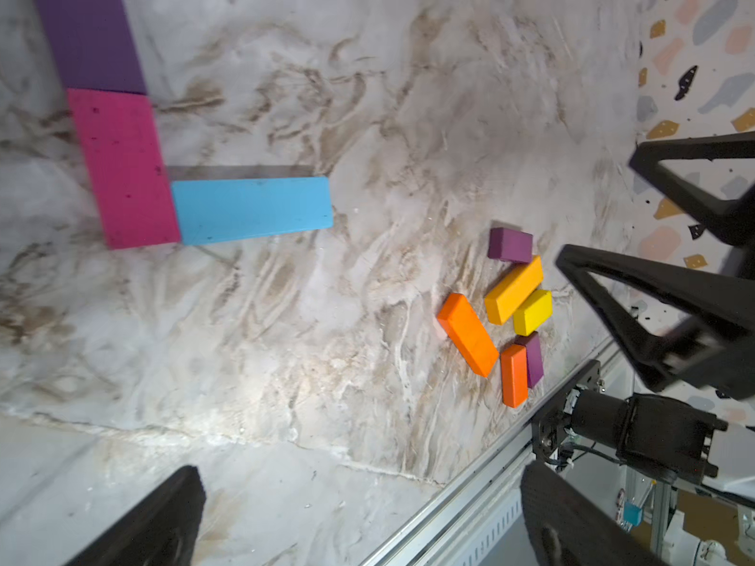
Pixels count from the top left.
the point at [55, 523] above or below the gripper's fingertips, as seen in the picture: below
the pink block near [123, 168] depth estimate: 14.1 cm
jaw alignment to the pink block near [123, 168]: 10.4 cm left, then 7.2 cm up
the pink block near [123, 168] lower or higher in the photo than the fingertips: higher
